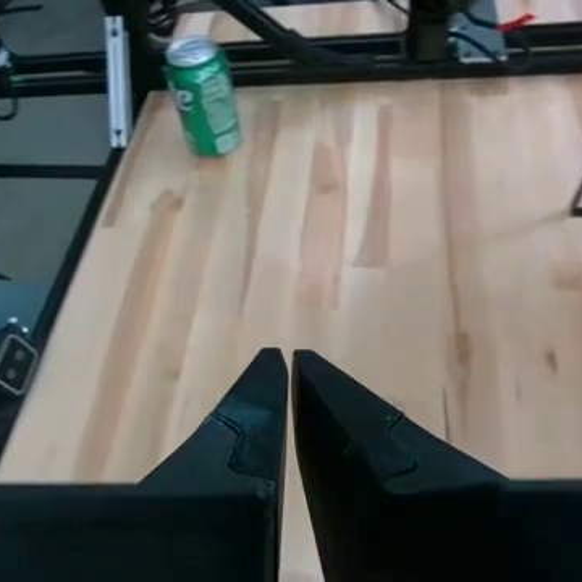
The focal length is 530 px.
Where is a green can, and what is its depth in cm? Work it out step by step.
Position in the image: (198, 75)
Edges: (186, 38), (224, 155)
Apparent size = √((224 - 186)² + (155 - 38)²) = 123 px
True size ≈ 12.7 cm
Distance = focal length · true size / apparent size = 530 · 12.7 / 123 = 54.7 cm
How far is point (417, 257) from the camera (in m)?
0.491
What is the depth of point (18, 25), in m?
2.488
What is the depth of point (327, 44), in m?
0.673
